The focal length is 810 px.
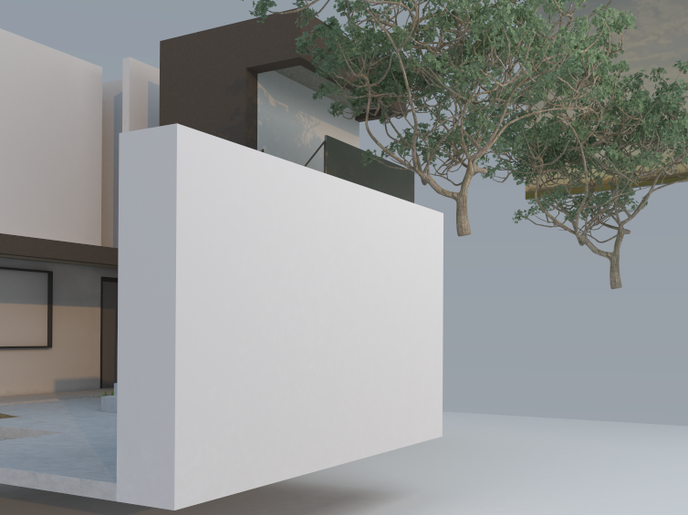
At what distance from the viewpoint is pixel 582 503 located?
26.5ft

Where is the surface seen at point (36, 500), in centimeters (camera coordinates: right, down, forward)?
(-313, 246, 791)

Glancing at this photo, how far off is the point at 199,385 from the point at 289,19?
8.39 meters

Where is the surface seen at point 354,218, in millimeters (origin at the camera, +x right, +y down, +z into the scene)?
(88, -329, 6898)

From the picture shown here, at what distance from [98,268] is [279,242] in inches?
369

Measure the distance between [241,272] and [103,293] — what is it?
979 cm

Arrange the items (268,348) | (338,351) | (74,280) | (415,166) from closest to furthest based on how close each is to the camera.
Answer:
(268,348)
(338,351)
(415,166)
(74,280)

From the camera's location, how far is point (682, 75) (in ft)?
67.2

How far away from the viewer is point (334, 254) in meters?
6.58

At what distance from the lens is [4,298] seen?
12.6 metres

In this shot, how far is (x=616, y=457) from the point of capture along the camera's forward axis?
36.9ft

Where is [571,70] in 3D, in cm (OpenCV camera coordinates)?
(317, -259, 1161)

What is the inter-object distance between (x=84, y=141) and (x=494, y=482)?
30.6 ft

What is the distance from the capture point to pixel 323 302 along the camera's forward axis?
639 centimetres

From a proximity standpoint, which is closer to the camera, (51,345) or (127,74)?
(51,345)

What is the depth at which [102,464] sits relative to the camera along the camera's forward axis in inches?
226

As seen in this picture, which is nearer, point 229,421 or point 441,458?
point 229,421

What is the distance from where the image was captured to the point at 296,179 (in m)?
6.12

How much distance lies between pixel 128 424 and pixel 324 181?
2.53 m

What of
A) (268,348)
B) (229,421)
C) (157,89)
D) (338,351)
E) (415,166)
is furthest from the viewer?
(157,89)

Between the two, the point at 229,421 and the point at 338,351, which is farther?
the point at 338,351

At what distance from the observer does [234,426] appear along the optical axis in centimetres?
532

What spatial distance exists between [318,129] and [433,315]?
6.84 meters
